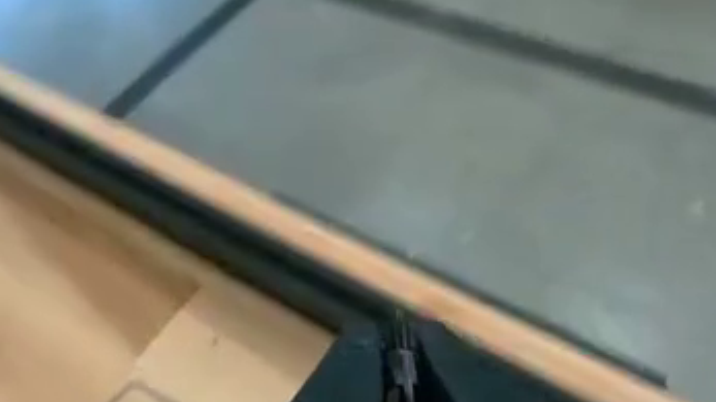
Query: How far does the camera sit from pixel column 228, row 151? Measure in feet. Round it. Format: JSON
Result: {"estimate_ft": 5}
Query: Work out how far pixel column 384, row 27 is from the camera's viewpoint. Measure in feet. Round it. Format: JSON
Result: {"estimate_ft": 5}
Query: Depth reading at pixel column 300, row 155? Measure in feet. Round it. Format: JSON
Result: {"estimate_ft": 5}
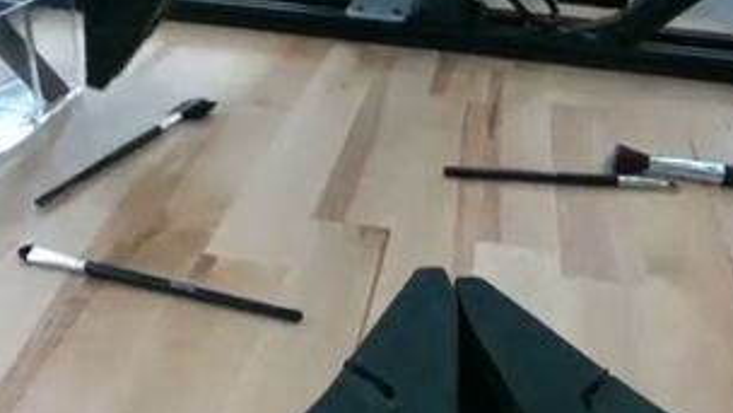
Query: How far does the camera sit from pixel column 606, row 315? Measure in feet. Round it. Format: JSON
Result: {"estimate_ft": 1}
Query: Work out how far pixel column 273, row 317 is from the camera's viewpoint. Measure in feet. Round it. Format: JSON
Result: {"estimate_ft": 1}
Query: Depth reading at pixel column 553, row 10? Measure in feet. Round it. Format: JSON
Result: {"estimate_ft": 2}
